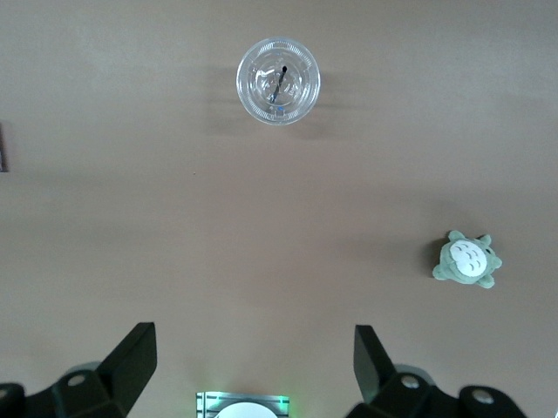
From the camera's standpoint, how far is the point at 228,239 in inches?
23.78

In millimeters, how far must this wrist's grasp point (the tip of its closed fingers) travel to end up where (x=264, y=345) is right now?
547

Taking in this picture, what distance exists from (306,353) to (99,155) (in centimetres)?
53.3

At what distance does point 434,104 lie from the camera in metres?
0.535

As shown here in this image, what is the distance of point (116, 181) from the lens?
0.574 metres

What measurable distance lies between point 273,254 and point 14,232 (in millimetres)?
469

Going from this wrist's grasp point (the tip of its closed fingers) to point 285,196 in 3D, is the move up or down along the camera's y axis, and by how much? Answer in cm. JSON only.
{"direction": "up", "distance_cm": 8.4}

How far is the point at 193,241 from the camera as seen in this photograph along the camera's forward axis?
60.5cm

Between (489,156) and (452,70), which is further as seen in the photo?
(489,156)

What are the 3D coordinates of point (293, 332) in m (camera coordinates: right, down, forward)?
(0.024, 0.239, 0.660)

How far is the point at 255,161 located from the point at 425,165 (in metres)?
0.285

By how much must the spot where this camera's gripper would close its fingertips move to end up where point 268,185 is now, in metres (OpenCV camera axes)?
(-0.011, -0.101, 0.411)

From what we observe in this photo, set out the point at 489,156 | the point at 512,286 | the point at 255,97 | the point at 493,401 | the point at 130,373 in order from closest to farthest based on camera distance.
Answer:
the point at 493,401
the point at 130,373
the point at 255,97
the point at 489,156
the point at 512,286

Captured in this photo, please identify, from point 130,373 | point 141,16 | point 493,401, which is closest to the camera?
point 493,401

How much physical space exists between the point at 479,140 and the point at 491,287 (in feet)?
0.925

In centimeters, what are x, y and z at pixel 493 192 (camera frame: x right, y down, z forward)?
(36.6, -3.2, 57.6)

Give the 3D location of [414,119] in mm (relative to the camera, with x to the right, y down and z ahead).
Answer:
(215, -146, 542)

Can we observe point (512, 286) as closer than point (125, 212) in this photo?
No

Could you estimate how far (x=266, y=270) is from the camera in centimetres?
62.2

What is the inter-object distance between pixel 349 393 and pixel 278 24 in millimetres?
709

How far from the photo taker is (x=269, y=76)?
390 mm

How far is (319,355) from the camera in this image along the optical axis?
67.7 centimetres

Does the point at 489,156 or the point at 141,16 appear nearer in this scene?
the point at 141,16

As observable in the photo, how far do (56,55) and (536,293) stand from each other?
931 millimetres

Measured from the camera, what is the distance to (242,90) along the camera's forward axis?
39.5 centimetres

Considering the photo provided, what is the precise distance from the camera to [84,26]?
1.658 ft

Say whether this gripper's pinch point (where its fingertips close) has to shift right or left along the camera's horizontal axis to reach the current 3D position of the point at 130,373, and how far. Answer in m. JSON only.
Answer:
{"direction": "left", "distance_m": 0.045}
